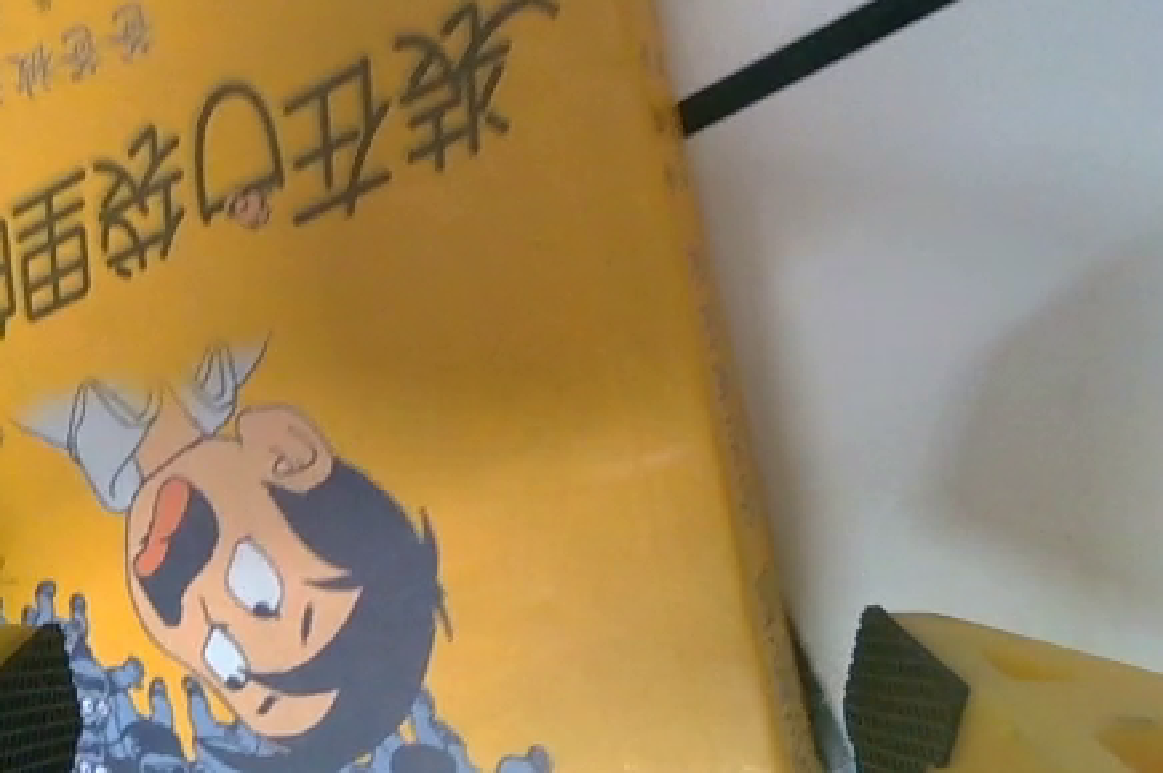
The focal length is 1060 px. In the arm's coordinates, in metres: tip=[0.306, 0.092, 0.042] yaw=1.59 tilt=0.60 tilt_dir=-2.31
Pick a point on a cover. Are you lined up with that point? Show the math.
Cover: pixel (198, 171)
Spot straight below the gripper: (552, 593)
Offset right in the image ≈ -0.042 m
Offset up in the image ≈ 0.047 m
Image right, in the arm's axes = (cos(yaw), sin(yaw)) = (cos(1.59), sin(1.59)) = (-0.019, 1.000)
Image up, in the arm's axes = (-sin(yaw), cos(yaw)) = (-1.000, -0.019)
Move = offset right × image right + offset up × image up = -0.042 × (-0.019, 1.000) + 0.047 × (-1.000, -0.019) = (-0.046, -0.043) m
Target = tip + move = (0.306, 0.092) + (-0.046, -0.043) = (0.260, 0.049) m
Length of the move = √((-0.046)² + (-0.043)²) = 0.063 m
Lined up (within 0.02 m)? 0.063 ≥ 0.02, so no
